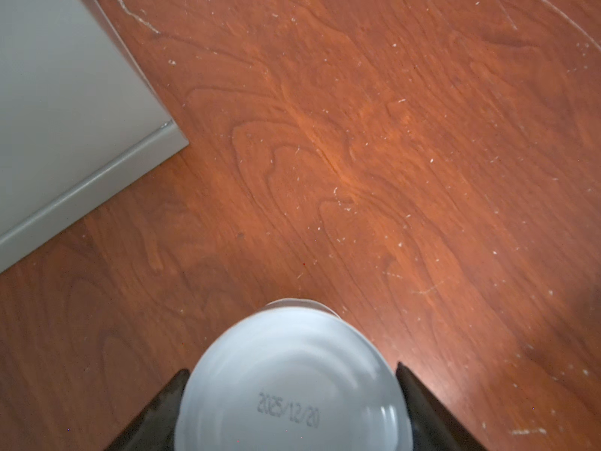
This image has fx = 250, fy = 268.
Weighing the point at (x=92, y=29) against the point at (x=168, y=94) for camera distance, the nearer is the point at (x=92, y=29).
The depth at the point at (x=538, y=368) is 14.2 centimetres.
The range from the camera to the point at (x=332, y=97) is 17.5 centimetres.
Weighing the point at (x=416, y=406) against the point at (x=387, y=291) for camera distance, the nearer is the point at (x=416, y=406).
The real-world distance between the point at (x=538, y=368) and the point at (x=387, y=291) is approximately 9.0 centimetres.
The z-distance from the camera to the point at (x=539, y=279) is 15.2 centimetres.
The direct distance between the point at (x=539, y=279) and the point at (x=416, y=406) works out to 13.2 centimetres.
